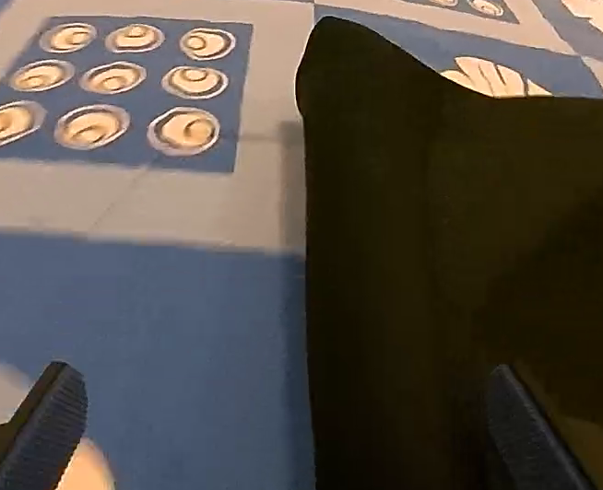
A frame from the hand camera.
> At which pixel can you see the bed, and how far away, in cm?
(x=114, y=280), 20 centimeters
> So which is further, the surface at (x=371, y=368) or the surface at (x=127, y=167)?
surface at (x=127, y=167)
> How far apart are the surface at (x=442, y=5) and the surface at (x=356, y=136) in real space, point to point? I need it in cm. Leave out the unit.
28
